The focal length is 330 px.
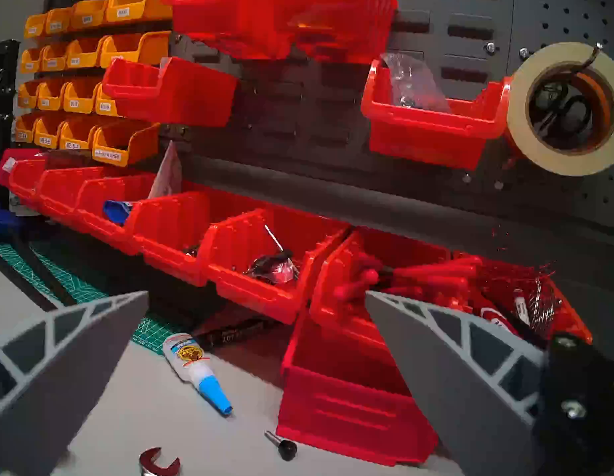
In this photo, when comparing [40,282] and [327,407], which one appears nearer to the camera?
[327,407]

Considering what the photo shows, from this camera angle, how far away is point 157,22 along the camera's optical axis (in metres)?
0.47

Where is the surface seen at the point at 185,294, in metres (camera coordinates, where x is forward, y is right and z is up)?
(0.463, -0.177, -0.086)

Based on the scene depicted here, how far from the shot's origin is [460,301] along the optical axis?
9.67 inches

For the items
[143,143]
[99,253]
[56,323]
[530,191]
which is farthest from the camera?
[99,253]

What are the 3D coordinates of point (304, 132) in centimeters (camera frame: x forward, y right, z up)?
(43.2, 0.0, 14.3)

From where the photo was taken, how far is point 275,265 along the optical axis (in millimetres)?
357

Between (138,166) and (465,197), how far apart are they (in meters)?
0.50

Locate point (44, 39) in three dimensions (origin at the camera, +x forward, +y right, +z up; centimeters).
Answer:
(51.6, -54.2, 41.5)

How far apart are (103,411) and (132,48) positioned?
1.773 feet

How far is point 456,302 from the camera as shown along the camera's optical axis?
0.24 metres

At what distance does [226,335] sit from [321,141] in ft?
0.90

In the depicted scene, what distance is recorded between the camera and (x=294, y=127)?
1.432 ft

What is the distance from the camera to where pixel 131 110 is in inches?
13.77

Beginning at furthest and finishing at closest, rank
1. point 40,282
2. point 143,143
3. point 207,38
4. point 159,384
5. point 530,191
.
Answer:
point 143,143 → point 40,282 → point 530,191 → point 207,38 → point 159,384

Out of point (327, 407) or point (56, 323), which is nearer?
point (56, 323)

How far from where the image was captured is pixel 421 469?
10.55 inches

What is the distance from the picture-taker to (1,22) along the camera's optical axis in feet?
3.27

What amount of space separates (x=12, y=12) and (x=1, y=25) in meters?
0.09

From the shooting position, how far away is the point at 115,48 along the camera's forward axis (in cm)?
45.2

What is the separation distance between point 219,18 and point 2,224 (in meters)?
0.50

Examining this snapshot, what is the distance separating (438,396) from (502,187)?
35.7 cm
